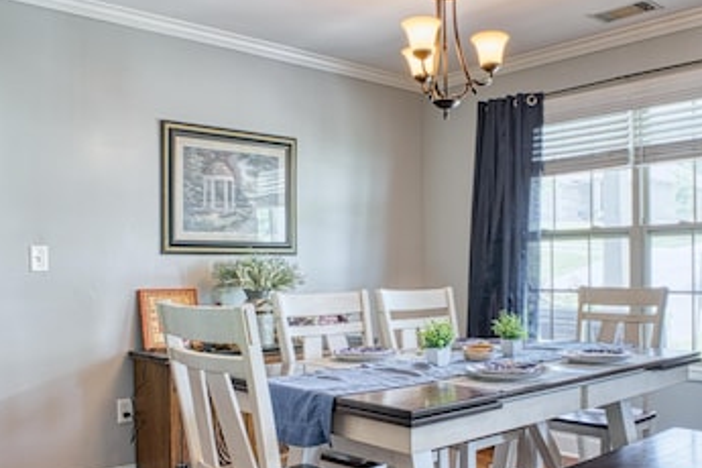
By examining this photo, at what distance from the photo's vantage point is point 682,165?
3758mm

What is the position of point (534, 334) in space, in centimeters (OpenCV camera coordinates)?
(112, 62, 430)

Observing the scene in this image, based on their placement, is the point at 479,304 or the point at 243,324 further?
the point at 479,304

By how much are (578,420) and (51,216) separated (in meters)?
2.63

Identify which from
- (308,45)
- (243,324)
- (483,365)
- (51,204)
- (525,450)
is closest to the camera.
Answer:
(243,324)

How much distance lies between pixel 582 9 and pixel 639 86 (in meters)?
0.60

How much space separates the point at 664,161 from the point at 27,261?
3264 millimetres

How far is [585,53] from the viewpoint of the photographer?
13.8ft

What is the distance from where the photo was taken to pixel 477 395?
200cm

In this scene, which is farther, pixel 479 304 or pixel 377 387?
pixel 479 304

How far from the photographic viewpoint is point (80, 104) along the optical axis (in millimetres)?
3734

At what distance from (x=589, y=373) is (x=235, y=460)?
119 cm

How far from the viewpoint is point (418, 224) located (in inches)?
202

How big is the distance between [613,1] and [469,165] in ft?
5.20

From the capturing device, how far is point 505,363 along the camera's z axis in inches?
96.8

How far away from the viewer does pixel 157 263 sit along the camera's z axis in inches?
155

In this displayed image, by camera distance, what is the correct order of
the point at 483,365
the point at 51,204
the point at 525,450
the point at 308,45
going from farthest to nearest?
1. the point at 308,45
2. the point at 51,204
3. the point at 525,450
4. the point at 483,365

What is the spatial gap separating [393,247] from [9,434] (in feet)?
8.38

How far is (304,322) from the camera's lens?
3.17 metres

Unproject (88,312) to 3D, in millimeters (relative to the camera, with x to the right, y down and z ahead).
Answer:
(-1289, 396, 3704)

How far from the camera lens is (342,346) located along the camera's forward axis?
309 cm

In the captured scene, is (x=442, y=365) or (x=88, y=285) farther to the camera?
(x=88, y=285)

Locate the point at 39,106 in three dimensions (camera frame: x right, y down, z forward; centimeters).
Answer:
(-146, -59, 362)
